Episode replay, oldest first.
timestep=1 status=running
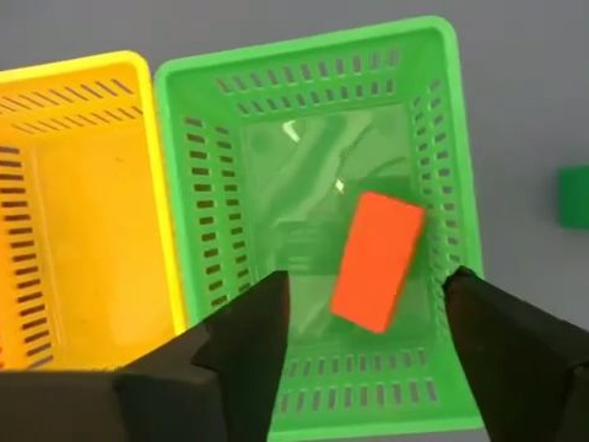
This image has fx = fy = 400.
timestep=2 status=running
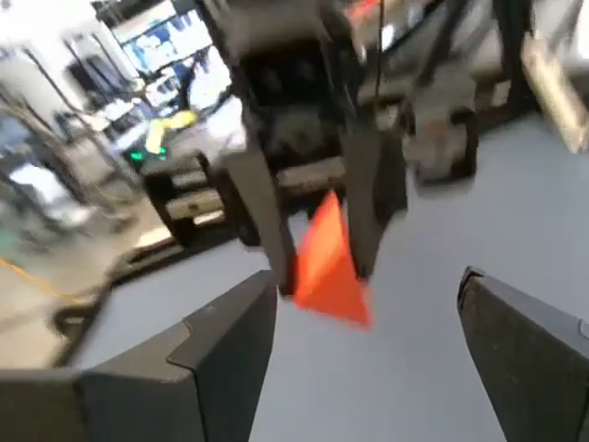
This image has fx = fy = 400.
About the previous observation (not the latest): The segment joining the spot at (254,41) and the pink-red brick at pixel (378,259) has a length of 13.1 cm.
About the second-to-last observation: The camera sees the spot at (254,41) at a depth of 21.2 cm.
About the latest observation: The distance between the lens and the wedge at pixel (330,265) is 15.7 cm.
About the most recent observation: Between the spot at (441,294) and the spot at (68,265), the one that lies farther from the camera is the spot at (68,265).
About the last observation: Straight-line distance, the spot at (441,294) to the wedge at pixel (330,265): 25.8 cm.
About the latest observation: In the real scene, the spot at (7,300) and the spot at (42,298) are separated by 58.8 cm, point to point.
